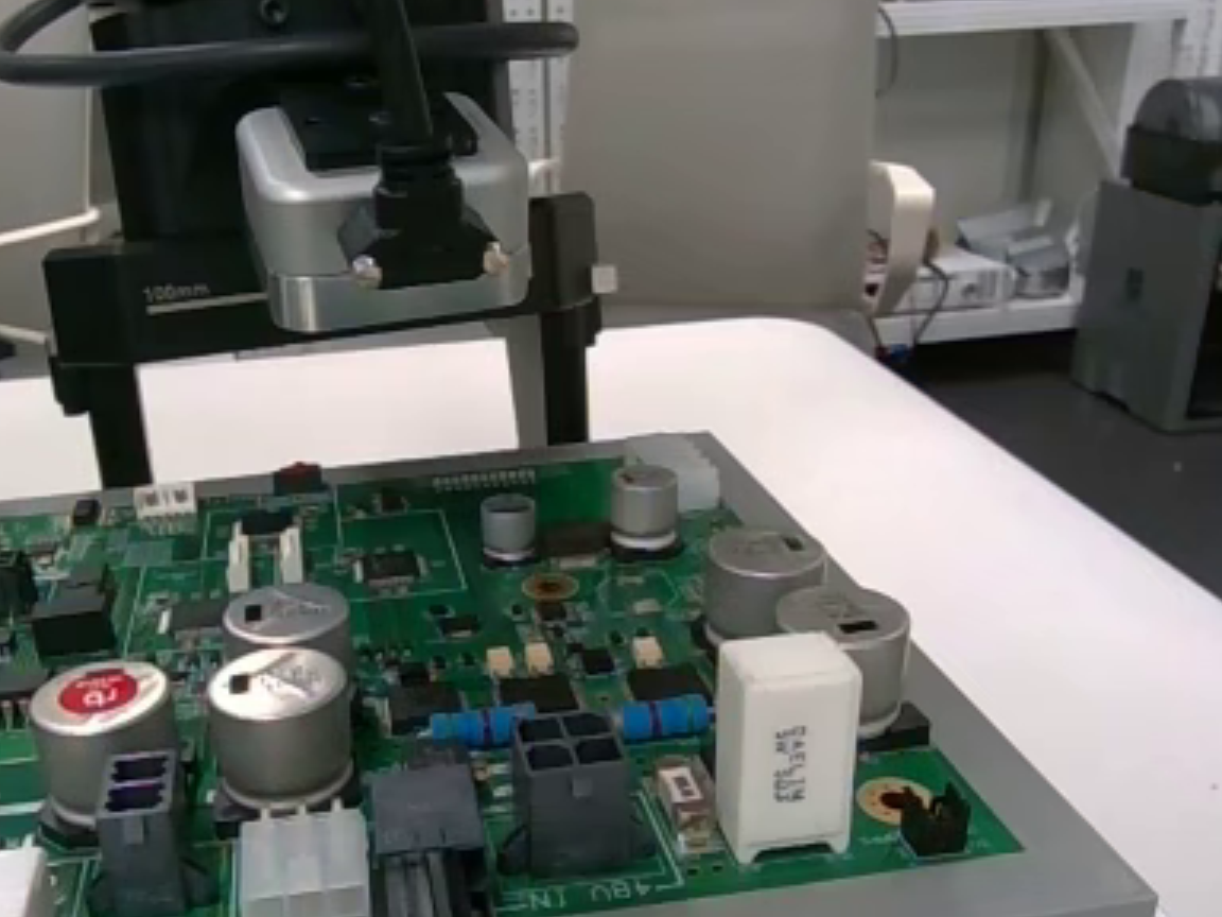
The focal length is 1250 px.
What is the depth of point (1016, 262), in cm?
265.7
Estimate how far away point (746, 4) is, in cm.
167.7
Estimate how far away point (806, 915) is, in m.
0.138
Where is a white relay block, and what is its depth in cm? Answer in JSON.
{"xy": [787, 727], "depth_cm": 14.2}
